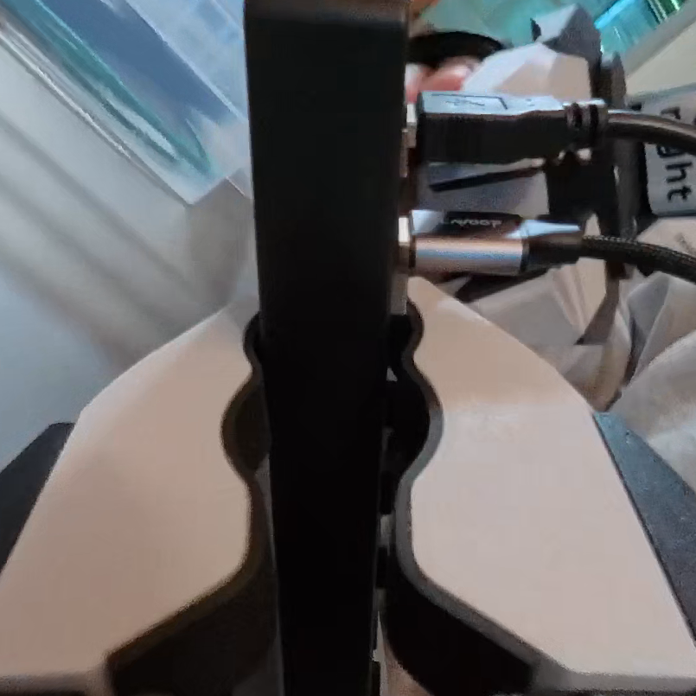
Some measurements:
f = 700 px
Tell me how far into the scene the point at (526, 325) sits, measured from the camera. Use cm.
Somewhere near 15.5cm.
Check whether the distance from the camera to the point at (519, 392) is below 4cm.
nope
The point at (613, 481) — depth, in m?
0.085m from the camera.
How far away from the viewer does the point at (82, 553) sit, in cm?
Maybe 7.5cm.
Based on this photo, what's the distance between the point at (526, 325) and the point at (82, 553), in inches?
My estimate is 4.3in.
